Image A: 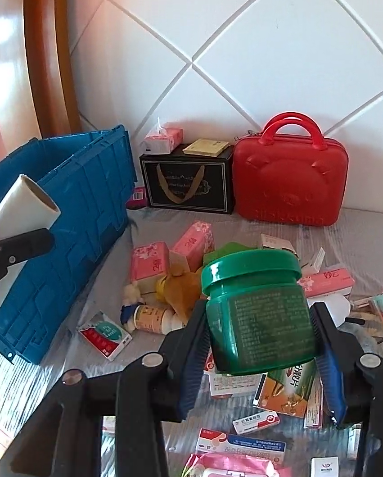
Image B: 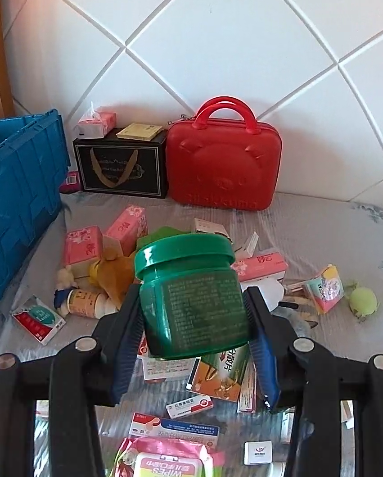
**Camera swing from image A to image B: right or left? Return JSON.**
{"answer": "right"}

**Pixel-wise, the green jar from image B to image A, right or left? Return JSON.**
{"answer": "right"}

